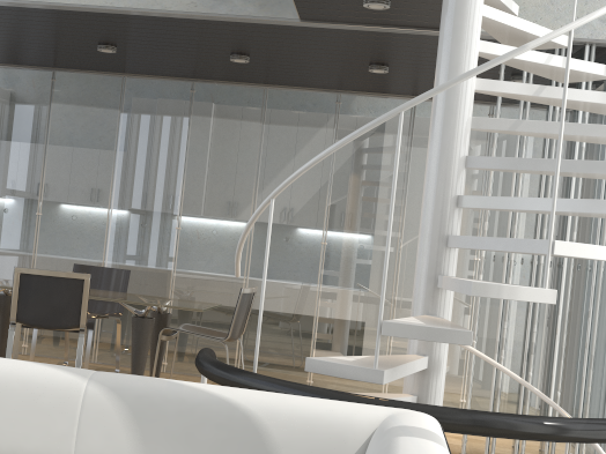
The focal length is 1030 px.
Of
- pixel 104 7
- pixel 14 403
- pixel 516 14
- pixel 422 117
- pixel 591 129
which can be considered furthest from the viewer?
pixel 422 117

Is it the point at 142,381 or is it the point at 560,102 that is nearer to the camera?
the point at 142,381

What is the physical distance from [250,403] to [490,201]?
182 centimetres

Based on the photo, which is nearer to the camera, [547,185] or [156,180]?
[547,185]

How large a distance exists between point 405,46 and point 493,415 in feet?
11.7

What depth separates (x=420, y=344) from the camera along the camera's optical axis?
510 centimetres

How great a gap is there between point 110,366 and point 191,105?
2.50 metres

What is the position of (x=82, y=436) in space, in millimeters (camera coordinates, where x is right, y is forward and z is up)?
(-801, 3679, -763)

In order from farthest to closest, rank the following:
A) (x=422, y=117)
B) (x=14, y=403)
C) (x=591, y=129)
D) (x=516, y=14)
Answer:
(x=422, y=117) > (x=516, y=14) > (x=591, y=129) > (x=14, y=403)

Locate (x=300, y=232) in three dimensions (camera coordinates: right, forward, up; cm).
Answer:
(-3, 922, -5)

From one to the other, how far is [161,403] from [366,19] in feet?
11.0

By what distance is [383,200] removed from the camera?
30.2 ft

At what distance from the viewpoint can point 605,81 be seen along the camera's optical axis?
257 inches

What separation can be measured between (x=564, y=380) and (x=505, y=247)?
2.44 m

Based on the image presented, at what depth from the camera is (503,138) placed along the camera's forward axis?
22.4 ft

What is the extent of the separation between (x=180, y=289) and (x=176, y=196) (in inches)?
33.3

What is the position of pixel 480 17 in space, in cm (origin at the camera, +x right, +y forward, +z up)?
(87, 517, 103)

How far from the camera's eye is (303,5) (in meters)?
6.09

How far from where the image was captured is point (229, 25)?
6863mm

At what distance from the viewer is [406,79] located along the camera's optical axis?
27.3 feet

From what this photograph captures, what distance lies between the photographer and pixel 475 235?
358 inches

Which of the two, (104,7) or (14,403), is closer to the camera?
(14,403)

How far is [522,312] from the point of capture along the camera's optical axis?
6.56 metres
